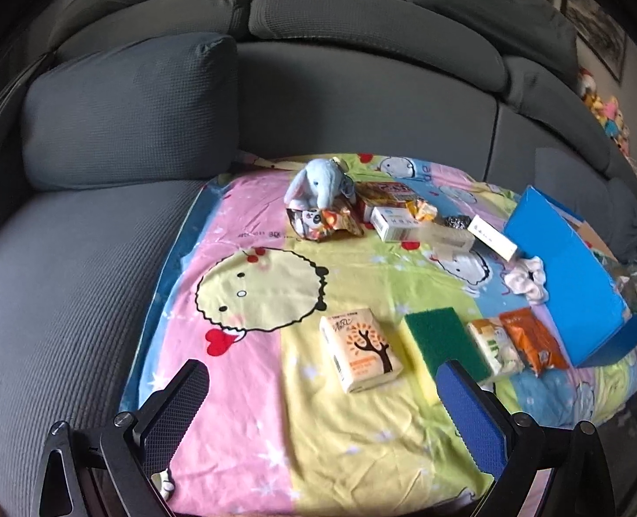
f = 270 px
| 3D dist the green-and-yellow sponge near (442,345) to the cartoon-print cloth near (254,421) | 18 cm |
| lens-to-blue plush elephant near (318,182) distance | 38 cm |
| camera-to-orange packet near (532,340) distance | 24 cm |
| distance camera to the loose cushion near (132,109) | 39 cm |
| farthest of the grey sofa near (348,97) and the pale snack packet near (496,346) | The grey sofa |
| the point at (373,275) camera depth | 34 cm |
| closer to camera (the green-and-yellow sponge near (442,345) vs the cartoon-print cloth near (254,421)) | The cartoon-print cloth |
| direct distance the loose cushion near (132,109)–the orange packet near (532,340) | 76 cm |
